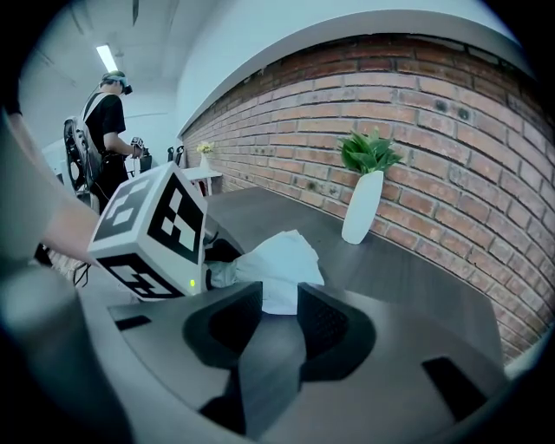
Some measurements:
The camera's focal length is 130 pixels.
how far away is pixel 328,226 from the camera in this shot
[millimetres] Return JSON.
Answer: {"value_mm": 415}
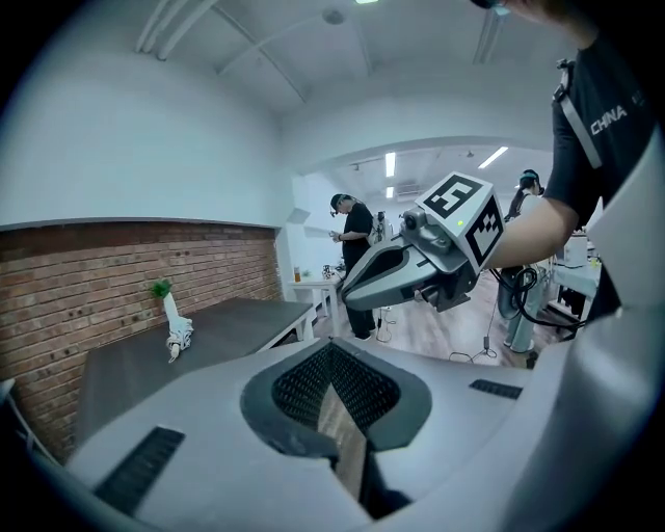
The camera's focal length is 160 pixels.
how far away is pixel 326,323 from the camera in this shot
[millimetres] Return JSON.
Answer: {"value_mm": 2214}
